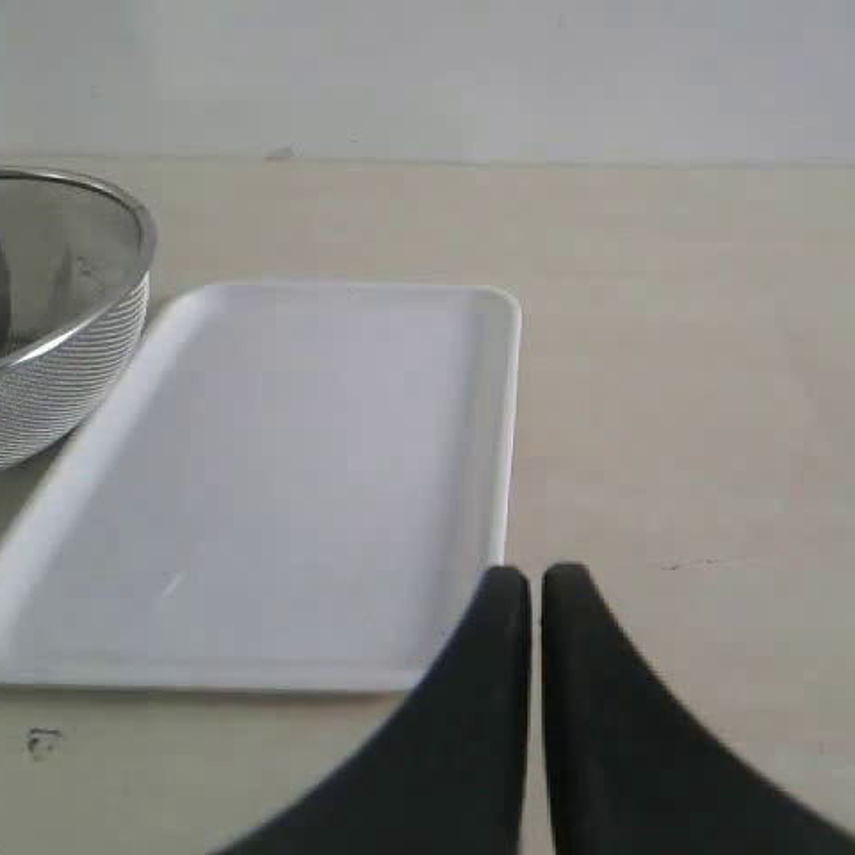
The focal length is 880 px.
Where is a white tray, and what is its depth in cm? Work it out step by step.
Pixel: (275, 515)
Opposite edges: (47, 480), (507, 491)
Size in the image = √((507 − 47)² + (491 − 480)²) = 460 px
Actual size ≈ 18.8 cm
Depth = focal length × actual size ÷ size in the image = 880 × 18.8 ÷ 460 = 36.0 cm
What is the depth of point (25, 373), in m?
0.32
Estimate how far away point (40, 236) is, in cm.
45.8
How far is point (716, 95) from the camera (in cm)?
61.6
